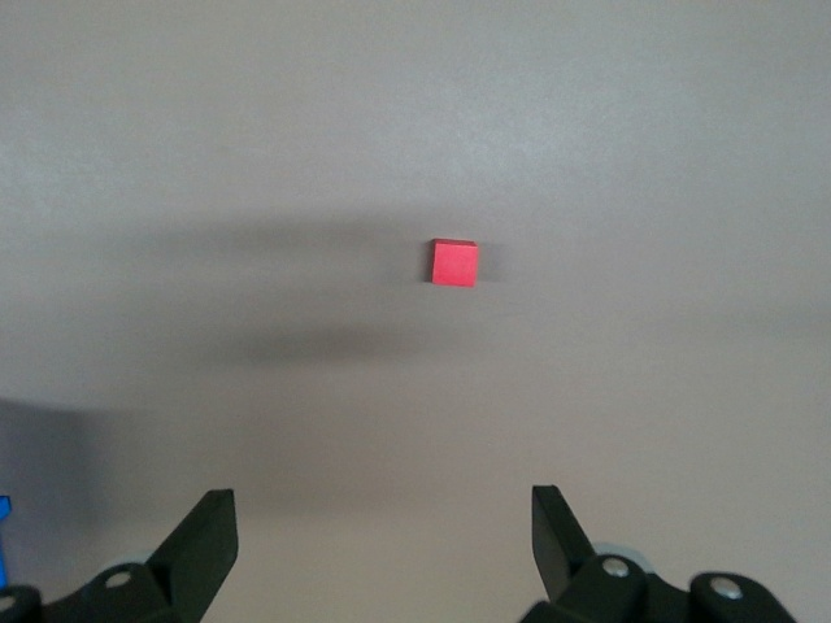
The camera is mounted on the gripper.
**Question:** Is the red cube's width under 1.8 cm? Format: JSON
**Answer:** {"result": false}

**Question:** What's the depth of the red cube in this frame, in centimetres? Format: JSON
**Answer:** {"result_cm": 42.1}

